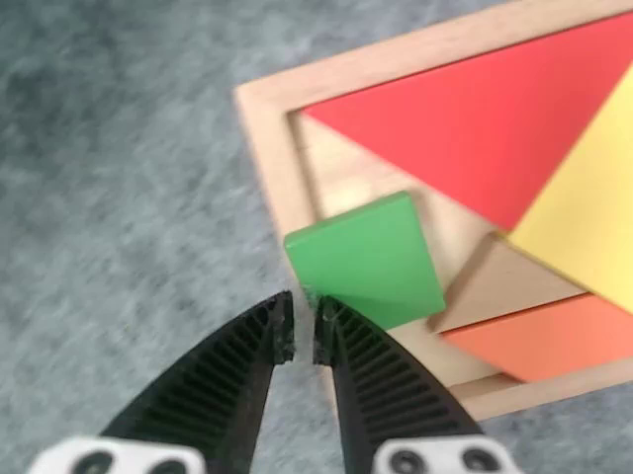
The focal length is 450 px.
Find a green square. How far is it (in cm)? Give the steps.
Position in the image: (363, 257)
Opposite edges: (306, 293), (426, 249)
Size in pixels = √((426 - 306)² + (293 - 249)²) = 128 px
Physical size ≈ 3.6 cm
Depth = focal length · physical size / size in pixels = 450 · 3.6 / 128 = 12.7 cm
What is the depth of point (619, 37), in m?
0.113
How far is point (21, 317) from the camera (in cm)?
13.8
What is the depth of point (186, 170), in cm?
12.7
